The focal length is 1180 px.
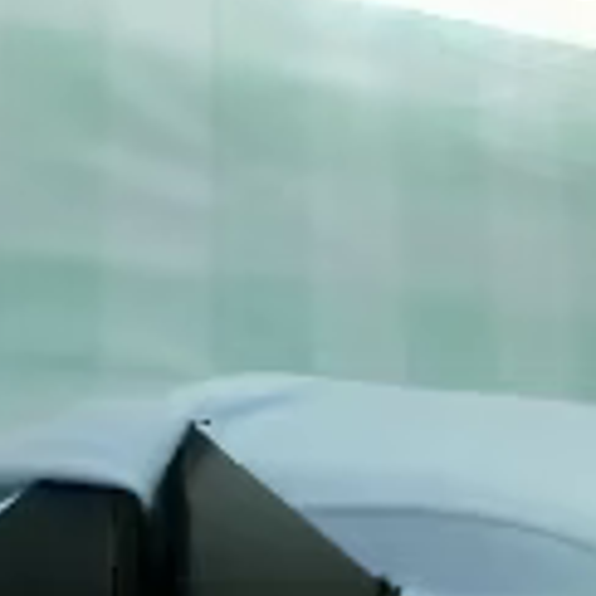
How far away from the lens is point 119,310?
1.238 feet

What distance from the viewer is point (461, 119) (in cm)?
46.3

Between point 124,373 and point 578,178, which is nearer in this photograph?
point 124,373

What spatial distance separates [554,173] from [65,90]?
202 millimetres

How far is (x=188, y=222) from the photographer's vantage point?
1.303ft

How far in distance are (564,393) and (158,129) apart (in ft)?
0.600

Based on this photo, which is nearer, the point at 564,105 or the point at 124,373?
the point at 124,373

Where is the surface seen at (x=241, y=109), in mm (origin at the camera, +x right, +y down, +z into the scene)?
(-20, -67, 418)

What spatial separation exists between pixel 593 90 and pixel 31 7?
23.7 cm

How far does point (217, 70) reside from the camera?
0.417 m

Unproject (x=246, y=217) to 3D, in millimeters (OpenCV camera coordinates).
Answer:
(-18, -28, 408)

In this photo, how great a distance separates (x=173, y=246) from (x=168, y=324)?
1.07 inches

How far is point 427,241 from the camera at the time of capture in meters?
0.442

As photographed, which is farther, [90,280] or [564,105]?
[564,105]

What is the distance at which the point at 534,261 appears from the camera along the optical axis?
464 mm

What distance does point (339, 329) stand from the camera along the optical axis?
417 millimetres

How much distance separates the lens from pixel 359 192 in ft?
1.420

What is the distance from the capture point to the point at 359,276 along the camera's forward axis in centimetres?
42.5

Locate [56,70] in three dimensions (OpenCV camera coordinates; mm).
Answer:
(-81, -76, 387)

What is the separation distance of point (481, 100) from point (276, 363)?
0.476 ft

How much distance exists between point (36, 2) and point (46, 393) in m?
0.134
